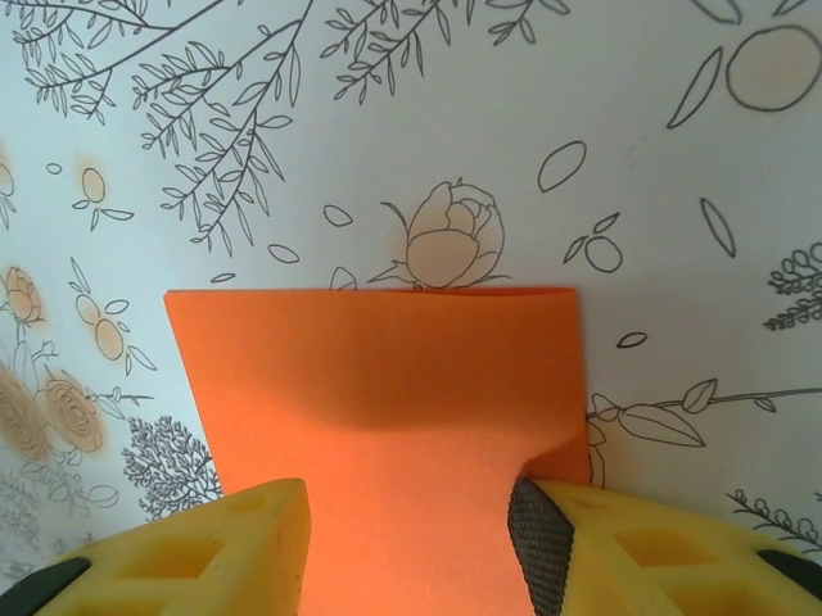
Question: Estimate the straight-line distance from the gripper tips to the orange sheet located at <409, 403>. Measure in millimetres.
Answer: approximately 18mm

